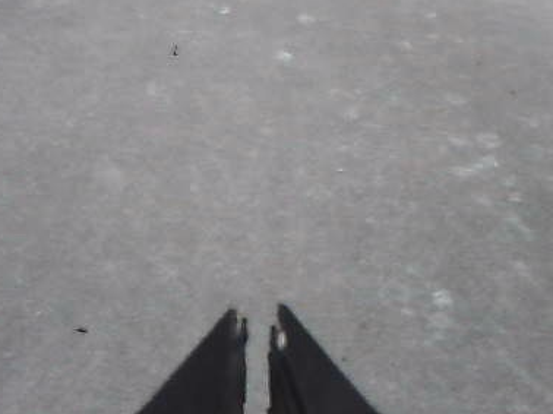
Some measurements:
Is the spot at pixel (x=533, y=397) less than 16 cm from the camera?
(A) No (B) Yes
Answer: A
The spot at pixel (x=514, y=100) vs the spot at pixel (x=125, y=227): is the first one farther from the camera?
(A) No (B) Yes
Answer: B
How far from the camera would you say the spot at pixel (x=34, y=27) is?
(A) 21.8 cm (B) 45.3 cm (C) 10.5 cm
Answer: B
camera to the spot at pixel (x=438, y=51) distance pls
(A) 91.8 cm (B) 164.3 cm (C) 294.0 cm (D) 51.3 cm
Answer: D
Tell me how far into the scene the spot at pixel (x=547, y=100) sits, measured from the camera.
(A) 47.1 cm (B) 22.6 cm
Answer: A
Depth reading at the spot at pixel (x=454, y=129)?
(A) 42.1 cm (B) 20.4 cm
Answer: A
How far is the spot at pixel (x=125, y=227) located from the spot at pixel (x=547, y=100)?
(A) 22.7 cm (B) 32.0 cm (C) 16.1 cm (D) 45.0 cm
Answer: B
